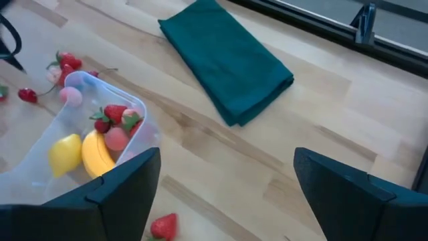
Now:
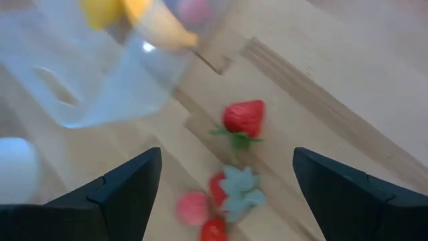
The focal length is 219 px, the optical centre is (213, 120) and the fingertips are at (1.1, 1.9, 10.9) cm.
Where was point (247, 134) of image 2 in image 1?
[166, 239]
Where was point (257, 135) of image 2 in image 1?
[173, 238]
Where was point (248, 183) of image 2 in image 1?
out of view
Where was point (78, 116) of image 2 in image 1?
out of view
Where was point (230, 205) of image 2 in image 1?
out of view
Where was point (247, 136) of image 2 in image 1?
[166, 240]
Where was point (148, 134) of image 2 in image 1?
out of view
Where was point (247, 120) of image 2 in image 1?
[165, 230]
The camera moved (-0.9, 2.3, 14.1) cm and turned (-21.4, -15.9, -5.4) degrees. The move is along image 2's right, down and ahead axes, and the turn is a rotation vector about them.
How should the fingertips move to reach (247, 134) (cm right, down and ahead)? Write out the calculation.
Match in image 1: (166, 239)
Lens distortion: small, but the point shifts too little to triangulate reliably
Estimated depth: about 16.3 cm
Right of the camera = (x - centre x) * depth / focal length = (247 - 213) * 16.3 / 219 = 2.5 cm
Down from the camera = (y - centre y) * depth / focal length = (134 - 120) * 16.3 / 219 = 1.0 cm
Offset = (right, down, depth) - fingertips = (2.5, 1.0, 16.3) - (1.1, 1.9, 10.9) = (1.4, -0.9, 5.4) cm
If I closed now, would that point be between the fingertips? no
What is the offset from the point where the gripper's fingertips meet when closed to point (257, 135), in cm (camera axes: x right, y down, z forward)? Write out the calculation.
Match in image 1: (173, 238)
Lens distortion: small, but the point shifts too little to triangulate reliably
Estimated depth: about 16.9 cm
Right of the camera = (x - centre x) * depth / focal length = (257 - 213) * 16.9 / 219 = 3.4 cm
Down from the camera = (y - centre y) * depth / focal length = (135 - 120) * 16.9 / 219 = 1.2 cm
Offset = (right, down, depth) - fingertips = (3.4, 1.2, 16.9) - (1.1, 1.9, 10.9) = (2.3, -0.7, 6.0) cm
If I closed now, would that point be between the fingertips? no
